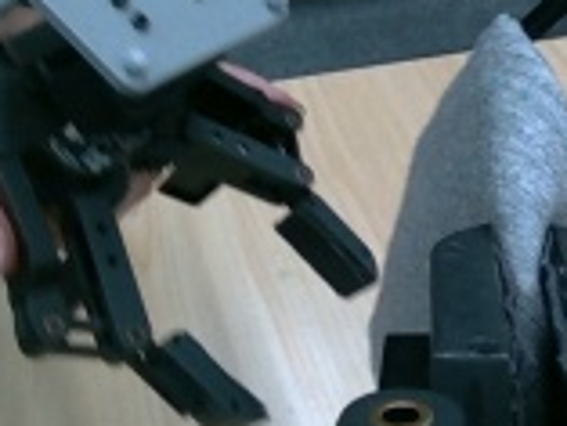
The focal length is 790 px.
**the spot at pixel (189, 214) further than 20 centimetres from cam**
Yes

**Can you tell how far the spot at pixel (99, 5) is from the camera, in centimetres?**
Roughly 21.3 centimetres

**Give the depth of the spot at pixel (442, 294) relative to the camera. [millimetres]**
Roughly 87 millimetres

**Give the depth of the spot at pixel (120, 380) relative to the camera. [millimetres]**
Roughly 411 millimetres

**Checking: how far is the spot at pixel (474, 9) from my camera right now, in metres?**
Roughly 1.627 metres

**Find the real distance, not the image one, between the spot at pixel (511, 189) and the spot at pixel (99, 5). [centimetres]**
Roughly 14.3 centimetres

